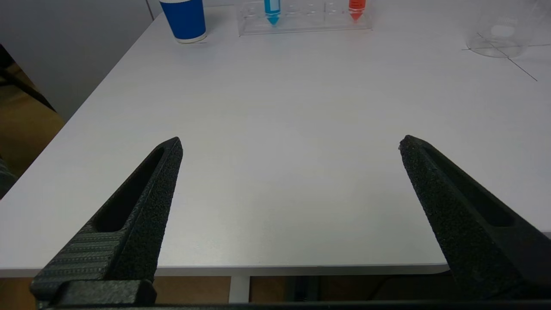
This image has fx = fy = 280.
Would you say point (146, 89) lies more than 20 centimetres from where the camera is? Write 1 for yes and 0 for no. 1
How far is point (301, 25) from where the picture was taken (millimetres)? Its depth is about 515 millimetres.
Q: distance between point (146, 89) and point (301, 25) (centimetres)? Somewhere around 29.9 centimetres.
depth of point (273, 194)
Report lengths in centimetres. About 26.4 centimetres from the camera.
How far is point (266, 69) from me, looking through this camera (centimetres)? I'd estimate 42.4 centimetres.
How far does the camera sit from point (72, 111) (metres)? Roughly 0.930 metres.
